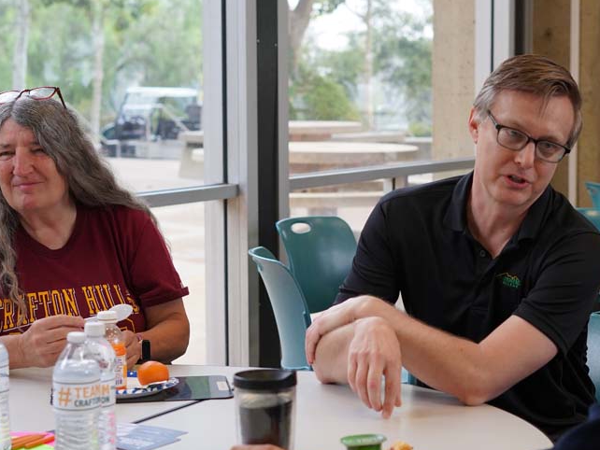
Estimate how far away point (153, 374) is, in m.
2.268
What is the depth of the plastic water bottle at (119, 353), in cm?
224.4
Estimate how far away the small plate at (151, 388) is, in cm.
221.3
